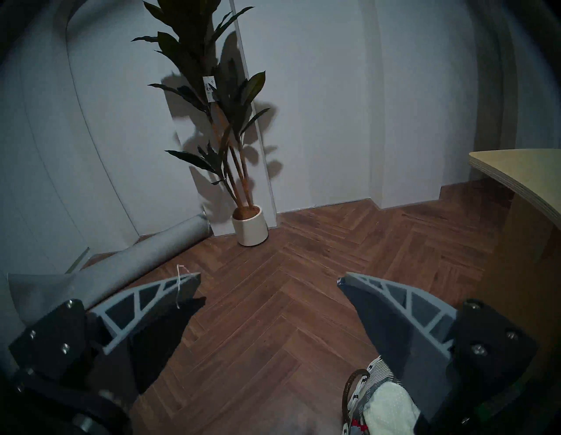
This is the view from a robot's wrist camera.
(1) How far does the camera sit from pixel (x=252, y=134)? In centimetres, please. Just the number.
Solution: 131
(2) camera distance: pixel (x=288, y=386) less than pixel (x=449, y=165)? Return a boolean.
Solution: True
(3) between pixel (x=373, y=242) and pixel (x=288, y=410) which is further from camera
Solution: pixel (x=373, y=242)
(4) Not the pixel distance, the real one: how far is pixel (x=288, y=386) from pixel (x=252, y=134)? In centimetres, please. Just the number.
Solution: 129
